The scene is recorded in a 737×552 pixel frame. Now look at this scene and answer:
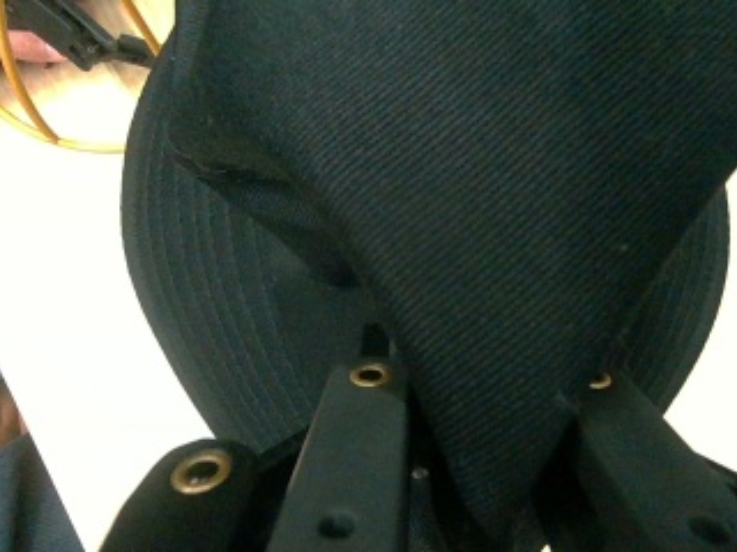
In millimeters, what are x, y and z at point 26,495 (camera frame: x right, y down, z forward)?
(-261, 169, 399)

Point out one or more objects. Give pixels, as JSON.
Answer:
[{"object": "hat", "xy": [489, 208]}]

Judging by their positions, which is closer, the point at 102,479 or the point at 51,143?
the point at 102,479

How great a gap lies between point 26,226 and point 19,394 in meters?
0.14

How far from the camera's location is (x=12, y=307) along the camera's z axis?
41.4cm

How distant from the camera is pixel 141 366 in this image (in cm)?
40.0

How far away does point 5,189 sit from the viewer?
0.44 m

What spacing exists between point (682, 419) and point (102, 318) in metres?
0.47

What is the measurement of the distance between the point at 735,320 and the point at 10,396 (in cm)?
59.3

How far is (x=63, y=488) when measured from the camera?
38.0cm

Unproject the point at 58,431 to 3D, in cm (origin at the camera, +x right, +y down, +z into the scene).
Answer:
(-23.2, 11.7, 39.0)

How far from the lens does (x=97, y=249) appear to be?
0.42 meters

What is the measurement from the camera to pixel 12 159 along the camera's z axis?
444 millimetres

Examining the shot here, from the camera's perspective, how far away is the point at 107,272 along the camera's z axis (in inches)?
16.48

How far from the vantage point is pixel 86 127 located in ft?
1.46

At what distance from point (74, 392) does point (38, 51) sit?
0.28 m

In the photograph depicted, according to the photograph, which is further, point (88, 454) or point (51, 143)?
point (51, 143)
